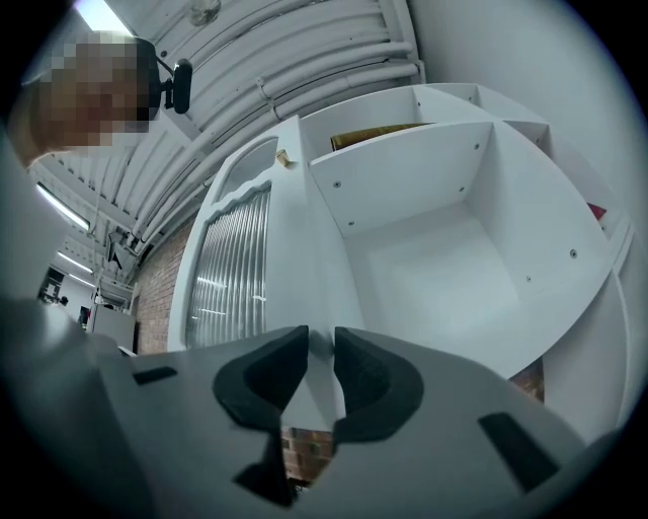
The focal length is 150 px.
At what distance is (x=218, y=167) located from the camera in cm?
97.0

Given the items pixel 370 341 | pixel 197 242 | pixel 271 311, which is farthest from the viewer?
pixel 197 242

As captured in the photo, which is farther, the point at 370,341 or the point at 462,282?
the point at 462,282

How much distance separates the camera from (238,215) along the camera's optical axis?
23.1 cm

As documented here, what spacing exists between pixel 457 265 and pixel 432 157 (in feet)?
0.804

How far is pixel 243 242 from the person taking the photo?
0.652ft

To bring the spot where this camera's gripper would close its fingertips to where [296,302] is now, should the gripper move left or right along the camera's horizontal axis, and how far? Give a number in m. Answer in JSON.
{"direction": "left", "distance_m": 0.019}

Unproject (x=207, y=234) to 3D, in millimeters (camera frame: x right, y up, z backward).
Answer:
(-229, 42, -252)

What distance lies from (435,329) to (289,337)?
1.099 feet

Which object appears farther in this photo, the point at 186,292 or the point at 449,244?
the point at 449,244

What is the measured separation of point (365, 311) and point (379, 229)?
0.217m

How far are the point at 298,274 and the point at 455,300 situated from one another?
350 millimetres

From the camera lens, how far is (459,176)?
0.856 ft

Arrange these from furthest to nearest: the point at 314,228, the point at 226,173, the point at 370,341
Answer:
the point at 226,173
the point at 314,228
the point at 370,341

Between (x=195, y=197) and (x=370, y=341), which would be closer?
(x=370, y=341)

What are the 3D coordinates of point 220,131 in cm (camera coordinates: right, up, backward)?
(-69.7, 82.8, -72.3)

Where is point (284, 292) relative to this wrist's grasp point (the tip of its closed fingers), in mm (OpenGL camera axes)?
(-31, 20, -30)

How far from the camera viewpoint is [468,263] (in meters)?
0.287

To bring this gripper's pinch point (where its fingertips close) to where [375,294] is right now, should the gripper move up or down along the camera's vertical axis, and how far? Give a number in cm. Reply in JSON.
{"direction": "down", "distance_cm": 3.7}

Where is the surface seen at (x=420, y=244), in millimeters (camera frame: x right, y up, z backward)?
(238, 29, -347)

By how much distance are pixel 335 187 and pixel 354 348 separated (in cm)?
26.0

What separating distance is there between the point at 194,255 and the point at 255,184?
0.562 ft

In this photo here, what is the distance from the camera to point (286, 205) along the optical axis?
182 mm

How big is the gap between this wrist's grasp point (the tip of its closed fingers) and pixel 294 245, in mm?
83

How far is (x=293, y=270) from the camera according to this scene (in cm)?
14.3

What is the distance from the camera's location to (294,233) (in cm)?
15.9

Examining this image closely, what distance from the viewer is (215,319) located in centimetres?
16.7
